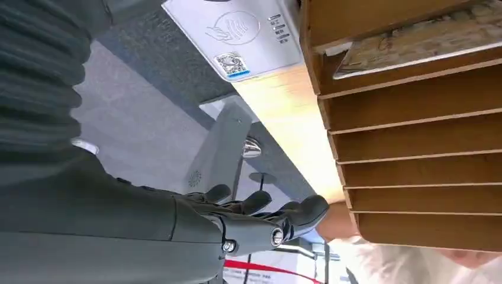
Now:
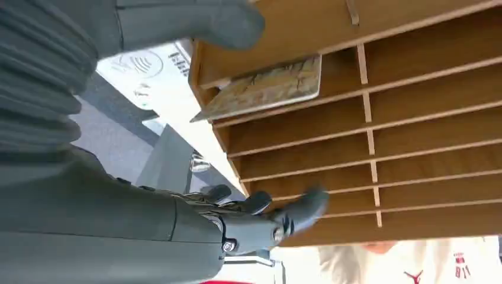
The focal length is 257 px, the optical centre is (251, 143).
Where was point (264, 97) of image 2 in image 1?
[449, 44]
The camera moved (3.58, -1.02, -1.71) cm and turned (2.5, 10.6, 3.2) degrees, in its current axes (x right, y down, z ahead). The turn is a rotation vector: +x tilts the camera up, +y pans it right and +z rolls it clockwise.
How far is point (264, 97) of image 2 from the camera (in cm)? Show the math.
Same point in image 1: (449, 44)
Lens distortion: small
Corrected for the turn = (449, 44) rotated by (-2.5, -10.6, -3.2) degrees = (375, 58)
Disparity in x = 375 - 264 = 111 px
Pixels from centre = 375 - 251 = 124 px
Depth = (focal length · move right - pixels from centre · move ahead) / disparity = (257 · 3.58 - 124 · (-1.71)) / 111 = (920.06 - (-212.04)) / 111 = 1132.1 / 111 = 10.2 cm
